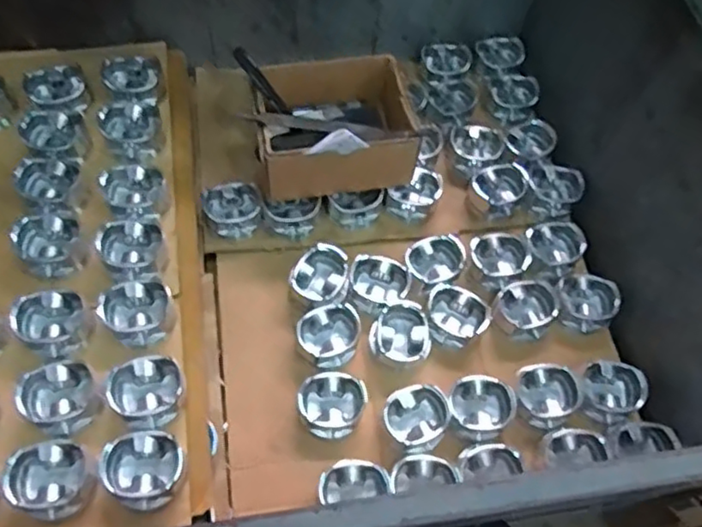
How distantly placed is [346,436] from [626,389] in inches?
13.31

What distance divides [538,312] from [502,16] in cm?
47.8

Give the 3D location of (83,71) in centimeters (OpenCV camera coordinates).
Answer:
(-35.5, -25.5, 85.7)

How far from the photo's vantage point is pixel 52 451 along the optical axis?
626 millimetres

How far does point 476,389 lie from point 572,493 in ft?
1.196

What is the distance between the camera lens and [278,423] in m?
0.798

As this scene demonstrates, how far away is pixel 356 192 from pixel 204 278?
23.4cm

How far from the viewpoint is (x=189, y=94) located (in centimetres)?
93.5

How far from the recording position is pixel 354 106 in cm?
89.3

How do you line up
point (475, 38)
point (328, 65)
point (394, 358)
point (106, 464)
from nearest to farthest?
point (106, 464)
point (394, 358)
point (328, 65)
point (475, 38)

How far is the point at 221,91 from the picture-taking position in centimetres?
99.9

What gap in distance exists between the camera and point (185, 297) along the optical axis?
79.1 cm

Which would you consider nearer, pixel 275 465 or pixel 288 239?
pixel 275 465

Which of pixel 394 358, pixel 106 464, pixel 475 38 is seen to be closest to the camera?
pixel 106 464

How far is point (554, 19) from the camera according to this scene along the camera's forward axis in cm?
92.7

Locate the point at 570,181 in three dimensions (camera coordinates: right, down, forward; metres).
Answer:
(0.304, -0.114, 0.896)

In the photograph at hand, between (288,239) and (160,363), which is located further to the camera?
(288,239)

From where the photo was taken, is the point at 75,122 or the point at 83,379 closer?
the point at 83,379

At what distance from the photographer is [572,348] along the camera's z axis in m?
0.842

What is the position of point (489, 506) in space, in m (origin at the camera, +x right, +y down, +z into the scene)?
(0.084, 0.147, 0.389)

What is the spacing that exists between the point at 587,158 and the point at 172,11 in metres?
0.600

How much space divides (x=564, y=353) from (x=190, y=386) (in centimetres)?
47.0

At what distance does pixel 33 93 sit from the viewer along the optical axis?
2.762 feet
